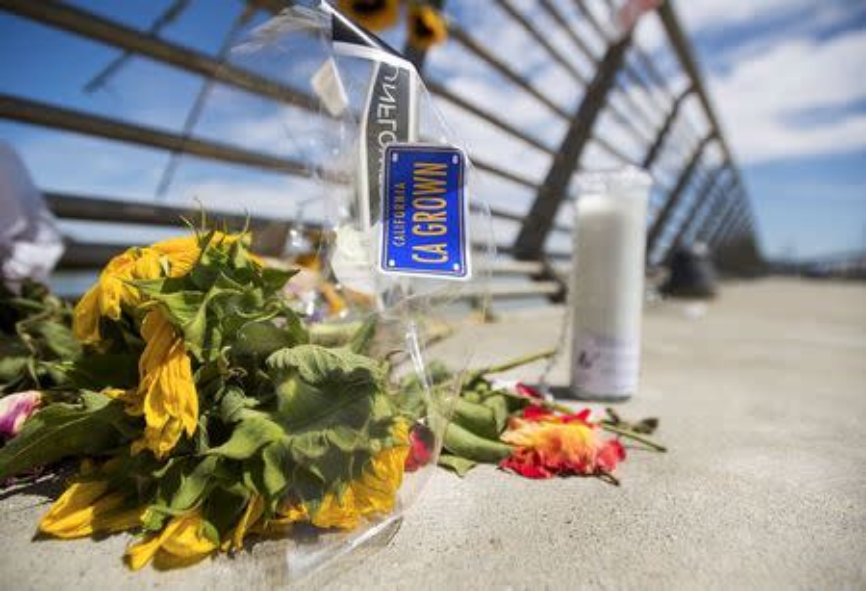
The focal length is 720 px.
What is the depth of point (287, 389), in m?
0.393
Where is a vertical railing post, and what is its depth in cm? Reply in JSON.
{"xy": [568, 156], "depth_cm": 166.4}
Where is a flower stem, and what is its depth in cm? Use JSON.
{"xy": [514, 362], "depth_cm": 58.1}
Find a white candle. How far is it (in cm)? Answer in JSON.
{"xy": [609, 283], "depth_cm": 64.8}
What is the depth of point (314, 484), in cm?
39.0
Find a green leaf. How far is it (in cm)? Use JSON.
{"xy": [326, 364], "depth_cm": 39.3}
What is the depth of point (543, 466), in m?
0.502
